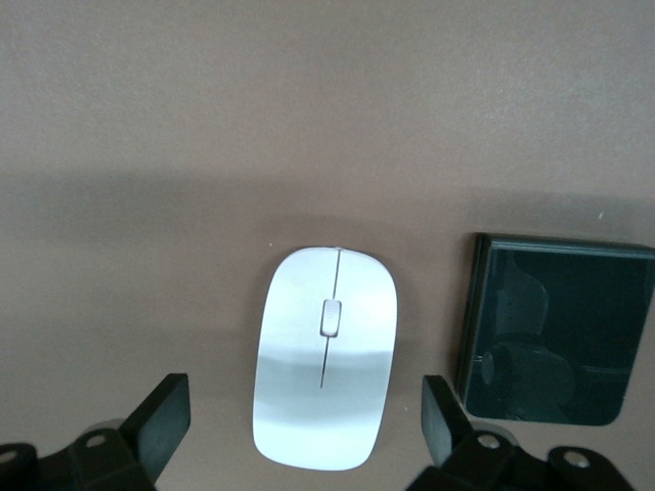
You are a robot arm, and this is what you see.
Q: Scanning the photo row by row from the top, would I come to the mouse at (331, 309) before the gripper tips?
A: yes
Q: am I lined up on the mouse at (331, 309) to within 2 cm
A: no
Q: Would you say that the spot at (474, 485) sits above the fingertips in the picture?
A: no
